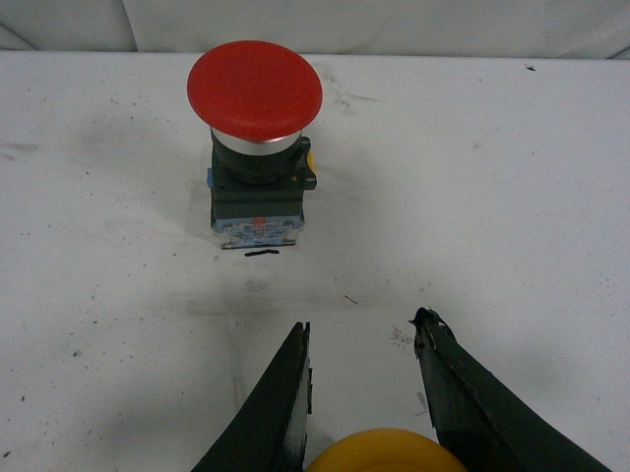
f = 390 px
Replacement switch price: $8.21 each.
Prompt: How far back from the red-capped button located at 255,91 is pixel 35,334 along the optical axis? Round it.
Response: 3 cm

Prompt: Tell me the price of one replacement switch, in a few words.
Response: $8.21 each

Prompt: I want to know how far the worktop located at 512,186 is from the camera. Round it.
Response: 21 cm

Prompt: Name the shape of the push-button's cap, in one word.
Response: Round

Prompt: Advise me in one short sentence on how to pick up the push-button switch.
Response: Grip it by the sides of its body and avoid pressing the cap.

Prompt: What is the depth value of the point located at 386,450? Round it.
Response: 7 cm

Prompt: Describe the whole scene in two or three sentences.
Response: A push-button switch with a broad red cap and a dark body lies on a pale, scuffed surface, with light-coloured fabric or padding behind it. Two dark, pointed gripper fingers reach in from the bottom edge, with a rounded orange-yellow object between them.

